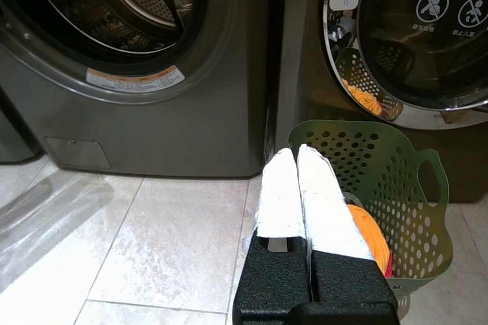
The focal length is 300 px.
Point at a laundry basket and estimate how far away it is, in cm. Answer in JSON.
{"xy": [372, 155], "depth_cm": 77.1}
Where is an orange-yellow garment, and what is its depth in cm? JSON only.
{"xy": [368, 227], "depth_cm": 72.3}
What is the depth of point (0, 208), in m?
0.852
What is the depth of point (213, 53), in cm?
68.4
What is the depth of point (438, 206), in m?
0.558
